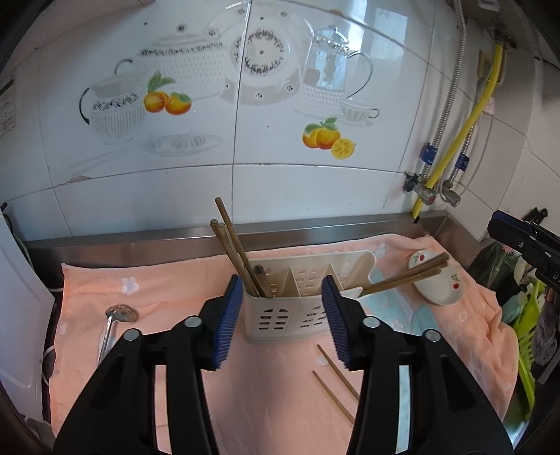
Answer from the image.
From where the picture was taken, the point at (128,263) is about 31.1 centimeters away.
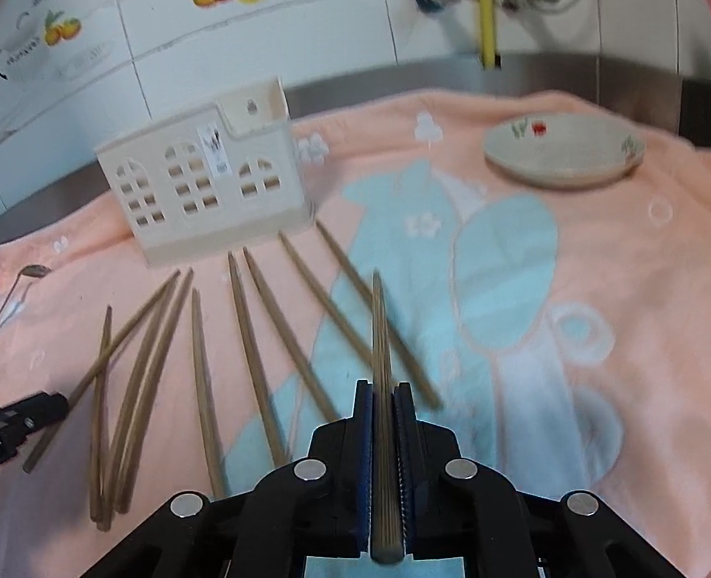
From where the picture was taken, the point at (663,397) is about 15.2 centimeters away.
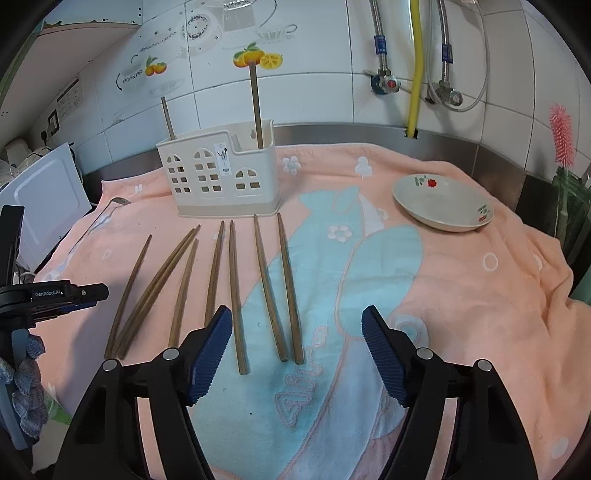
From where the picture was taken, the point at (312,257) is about 27.2 centimeters away.
